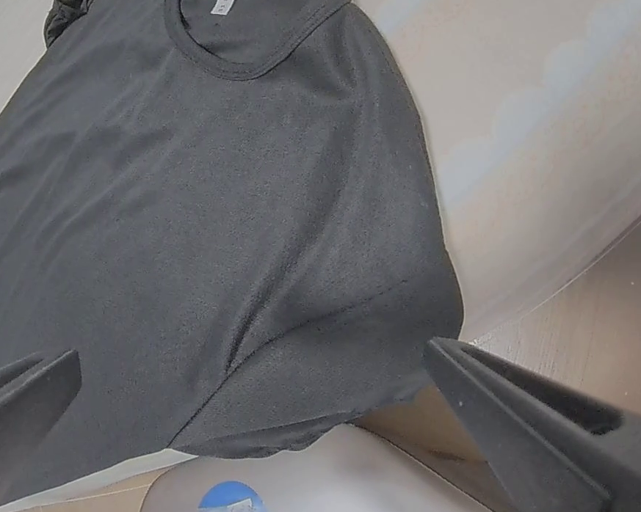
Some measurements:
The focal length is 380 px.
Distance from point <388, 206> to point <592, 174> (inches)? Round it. 3 inches
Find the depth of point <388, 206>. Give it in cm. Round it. 15 centimeters
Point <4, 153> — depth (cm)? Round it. 31 centimeters
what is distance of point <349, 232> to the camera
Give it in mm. 153 millimeters
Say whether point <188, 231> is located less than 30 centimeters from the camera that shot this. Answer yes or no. yes
